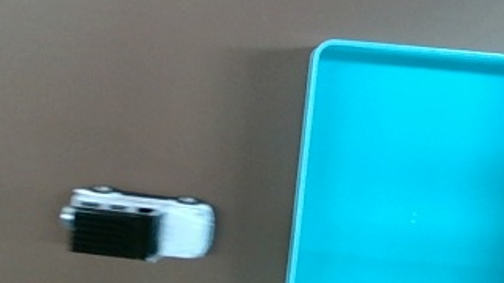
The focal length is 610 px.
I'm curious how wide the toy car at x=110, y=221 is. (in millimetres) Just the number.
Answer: 56
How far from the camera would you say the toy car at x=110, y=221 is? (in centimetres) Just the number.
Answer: 54.7
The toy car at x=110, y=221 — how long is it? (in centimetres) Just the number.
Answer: 14.4
